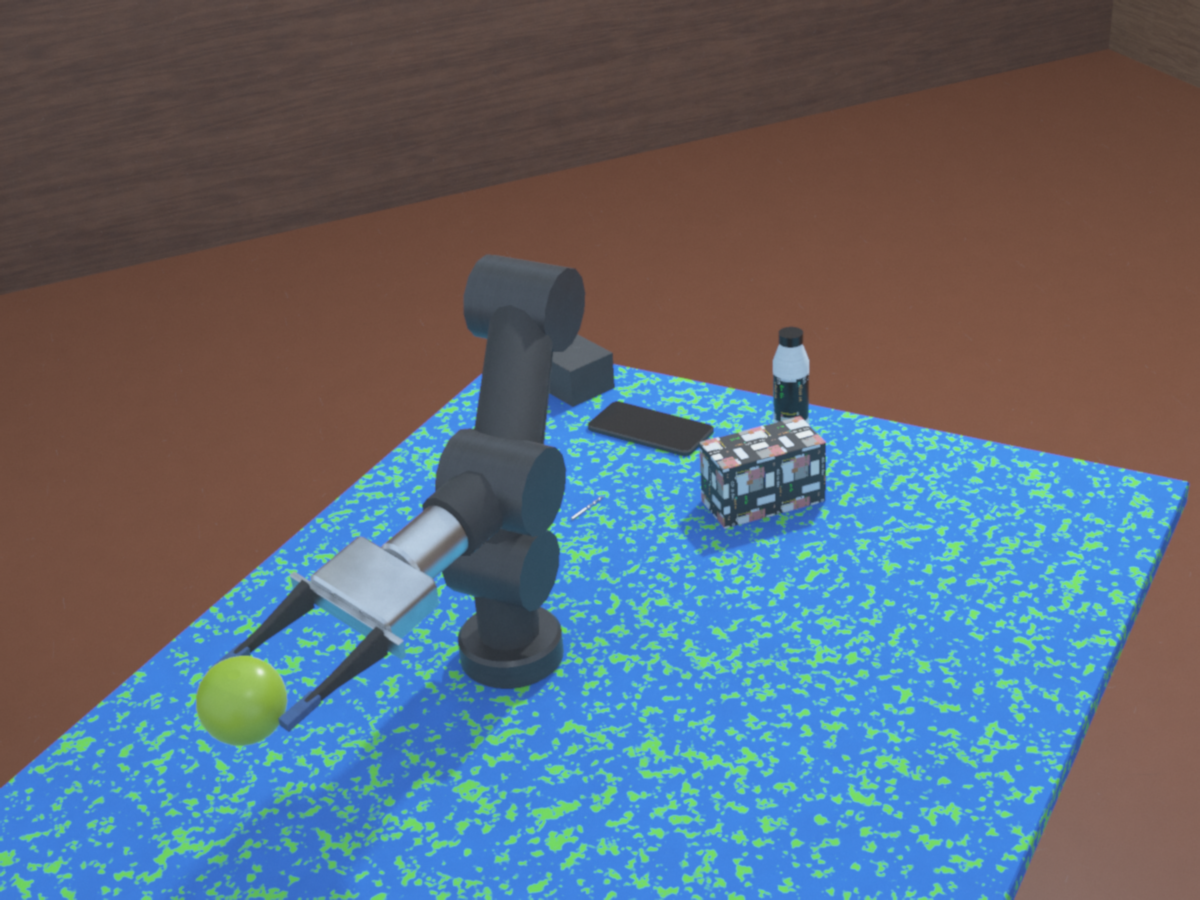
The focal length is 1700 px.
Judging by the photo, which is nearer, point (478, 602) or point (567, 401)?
point (478, 602)

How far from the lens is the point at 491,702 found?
1693mm

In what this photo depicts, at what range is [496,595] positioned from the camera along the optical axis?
5.442ft

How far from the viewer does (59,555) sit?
316.1cm

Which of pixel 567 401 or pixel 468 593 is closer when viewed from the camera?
pixel 468 593

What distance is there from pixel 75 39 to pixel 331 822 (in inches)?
113.24

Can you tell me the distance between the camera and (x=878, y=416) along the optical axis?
3404 mm

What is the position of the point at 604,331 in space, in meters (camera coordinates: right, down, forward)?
(0.010, -0.264, 3.790)

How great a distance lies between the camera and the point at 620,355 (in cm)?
369.0

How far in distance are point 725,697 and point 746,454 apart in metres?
0.34

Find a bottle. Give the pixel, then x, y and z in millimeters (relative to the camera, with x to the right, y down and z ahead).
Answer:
[790,377], at (230, -87, 2050)

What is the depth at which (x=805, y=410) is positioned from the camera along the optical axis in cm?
208.2

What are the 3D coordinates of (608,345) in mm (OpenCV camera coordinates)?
(19, -229, 3733)

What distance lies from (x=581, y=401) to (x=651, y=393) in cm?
9.2

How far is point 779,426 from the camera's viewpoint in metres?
1.96

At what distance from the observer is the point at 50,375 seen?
377.5 centimetres

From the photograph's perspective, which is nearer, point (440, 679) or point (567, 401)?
point (440, 679)

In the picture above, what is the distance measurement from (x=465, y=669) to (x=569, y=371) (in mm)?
547

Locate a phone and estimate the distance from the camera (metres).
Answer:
[650, 428], 2.110 metres
